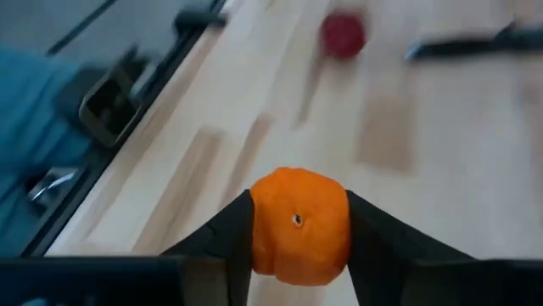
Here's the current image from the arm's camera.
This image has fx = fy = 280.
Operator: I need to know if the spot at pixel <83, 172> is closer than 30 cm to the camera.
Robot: Yes.
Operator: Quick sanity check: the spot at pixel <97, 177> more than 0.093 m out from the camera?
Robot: Yes.
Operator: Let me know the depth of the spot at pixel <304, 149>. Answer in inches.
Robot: 8.9 in or so.
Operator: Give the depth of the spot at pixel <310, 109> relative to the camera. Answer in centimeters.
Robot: Depth: 24.8 cm.
